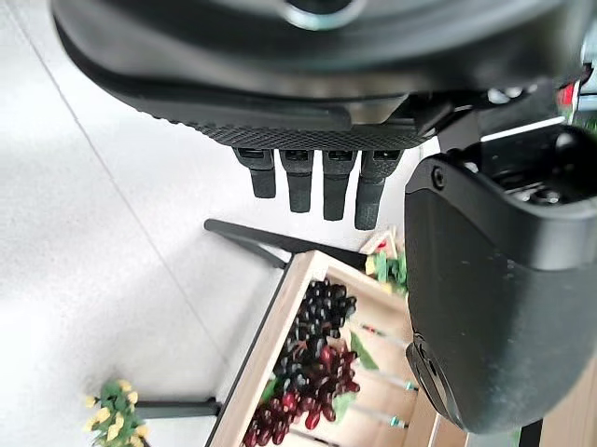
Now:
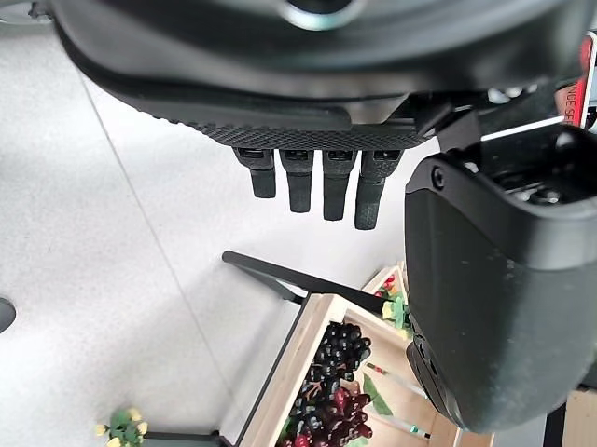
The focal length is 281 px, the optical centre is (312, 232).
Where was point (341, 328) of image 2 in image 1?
[327, 288]
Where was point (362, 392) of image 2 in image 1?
[349, 350]
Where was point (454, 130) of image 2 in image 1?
on the gripper
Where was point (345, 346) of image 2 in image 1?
[330, 305]
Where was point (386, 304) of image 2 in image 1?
[369, 258]
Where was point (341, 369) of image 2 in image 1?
[327, 327]
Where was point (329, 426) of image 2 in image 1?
[316, 383]
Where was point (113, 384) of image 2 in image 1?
[100, 356]
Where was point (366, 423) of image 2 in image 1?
[353, 379]
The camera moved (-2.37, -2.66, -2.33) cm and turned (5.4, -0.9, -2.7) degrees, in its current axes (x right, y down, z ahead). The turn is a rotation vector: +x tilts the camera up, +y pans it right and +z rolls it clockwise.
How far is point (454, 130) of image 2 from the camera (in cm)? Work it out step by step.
Same point in image 1: it moves with the camera, so can't triangulate
Depth by eye ≈ 6.3 cm
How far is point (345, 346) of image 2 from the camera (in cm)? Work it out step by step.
Same point in image 1: (330, 305)
Lens distortion: small
With the camera's turn undone = (330, 305) rotated by (-5.4, 0.9, 2.7) degrees = (331, 335)
Disparity in x = 331 - 345 = -14 px
Pixels from centre = 331 - 312 = 19 px
Depth = (focal length * move right - pixels from centre * move ahead) / disparity = (281 * (-2.37) - 19 * (-2.33)) / (-14) = (-665.97 - (-44.27)) / (-14) = -621.7 / (-14) = 44.4 cm
